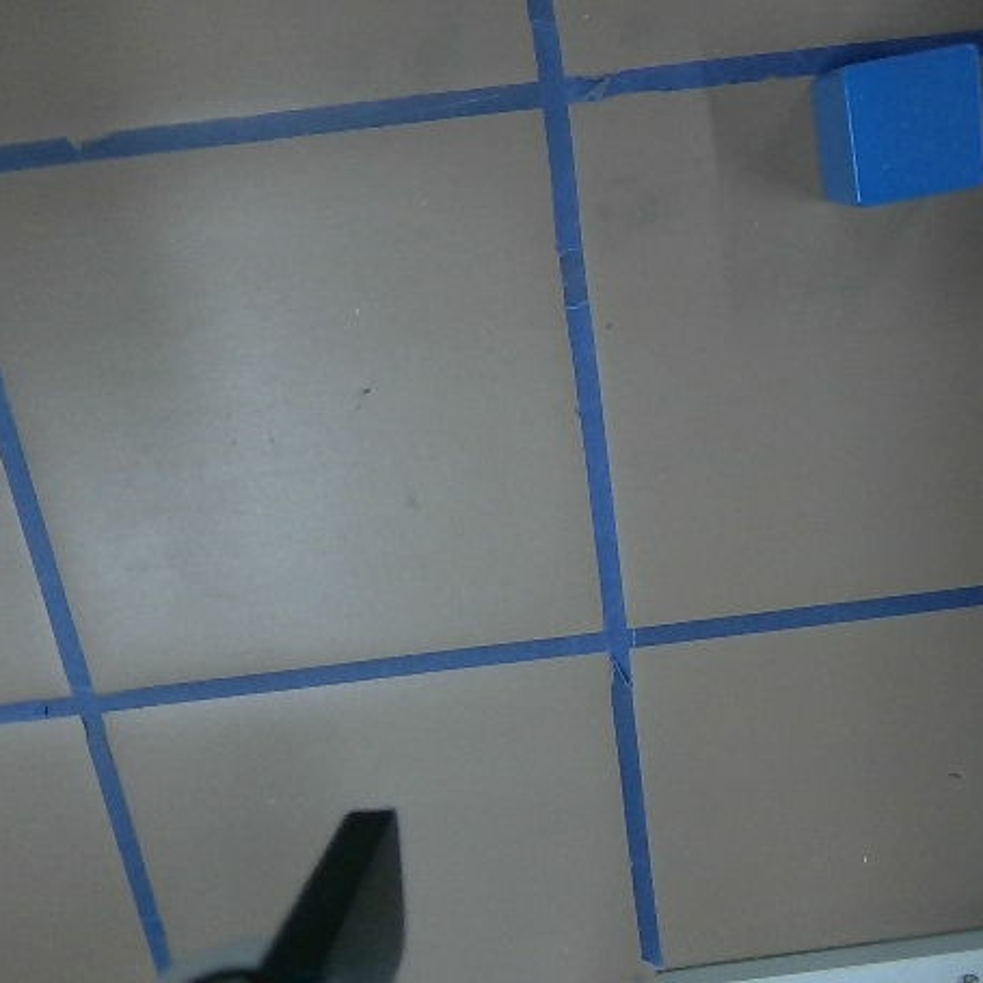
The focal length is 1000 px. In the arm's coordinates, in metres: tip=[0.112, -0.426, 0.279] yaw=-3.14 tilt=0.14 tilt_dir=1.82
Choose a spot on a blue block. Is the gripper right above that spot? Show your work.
Blue block: pixel (901, 119)
Going straight down, the gripper lands at: (631, 451)
Gap right in the picture: about 0.097 m
Gap up in the picture: about 0.131 m
Picture right, in the arm's axes = (cos(yaw), sin(yaw)) = (cos(-3.14), sin(-3.14)) = (-1.000, -0.002)
Picture up, in the arm's axes = (-sin(yaw), cos(yaw)) = (0.002, -1.000)
Move = gap right * picture right + gap up * picture up = 0.097 * (-1.000, -0.002) + 0.131 * (0.002, -1.000) = (-0.097, -0.131) m
New position = tip + move = (0.112, -0.426) + (-0.097, -0.131) = (0.015, -0.557) m
Length of the move = sqrt((-0.097)^2 + (-0.131)^2) = 0.163 m
Lined up (within 0.02 m)? 0.163 >= 0.02, so no
